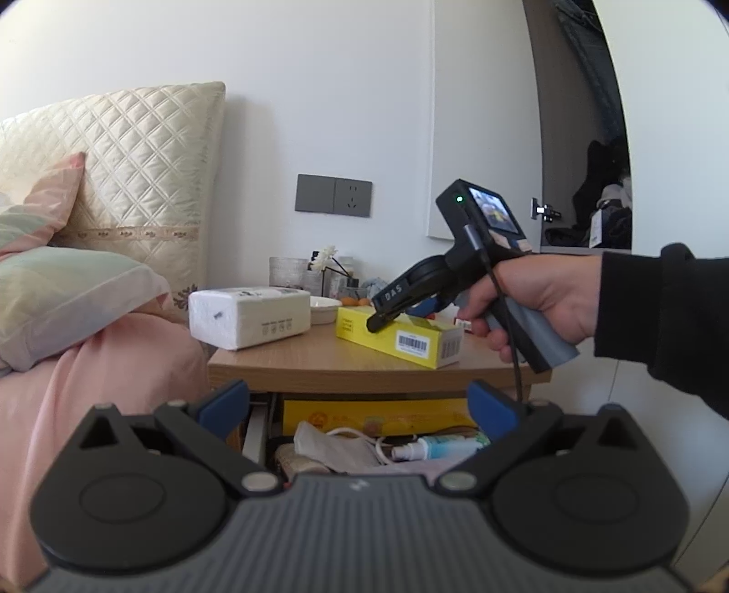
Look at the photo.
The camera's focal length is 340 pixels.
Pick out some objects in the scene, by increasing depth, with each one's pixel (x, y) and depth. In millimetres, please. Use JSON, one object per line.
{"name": "white tissue pack", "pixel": [230, 319], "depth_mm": 337}
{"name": "white blue tube", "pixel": [424, 448], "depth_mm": 383}
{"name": "white bowl", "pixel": [323, 310], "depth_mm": 520}
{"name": "cream quilted headboard", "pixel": [145, 195], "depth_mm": 522}
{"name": "white flower", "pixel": [323, 257], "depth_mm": 668}
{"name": "grey wall socket", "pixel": [314, 193], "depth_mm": 734}
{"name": "grey wall socket", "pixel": [352, 197], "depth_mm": 755}

